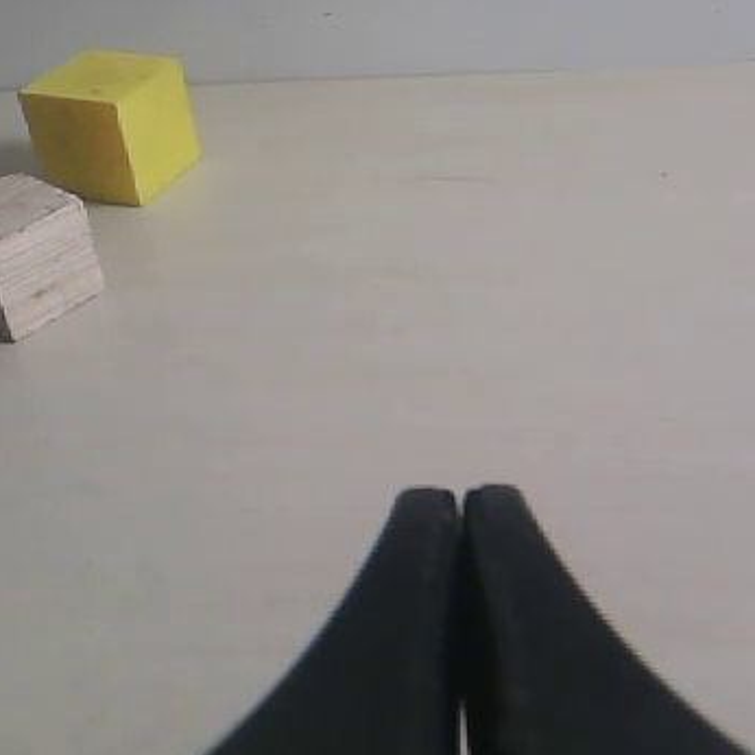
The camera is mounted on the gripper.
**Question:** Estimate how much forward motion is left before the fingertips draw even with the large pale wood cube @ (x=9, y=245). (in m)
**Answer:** 0.33 m

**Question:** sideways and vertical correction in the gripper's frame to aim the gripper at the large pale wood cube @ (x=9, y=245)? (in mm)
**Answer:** left by 181 mm, then down by 77 mm

